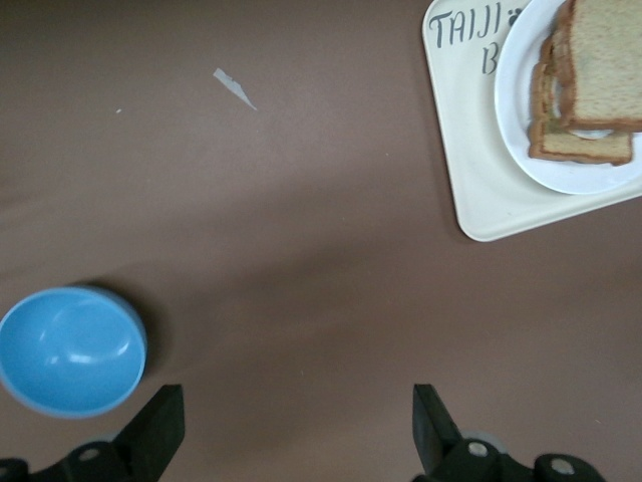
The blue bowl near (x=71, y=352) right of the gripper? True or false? False
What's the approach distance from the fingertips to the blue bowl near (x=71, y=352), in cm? 24.4
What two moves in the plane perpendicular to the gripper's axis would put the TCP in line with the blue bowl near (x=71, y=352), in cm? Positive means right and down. [-26.2, 7.5]
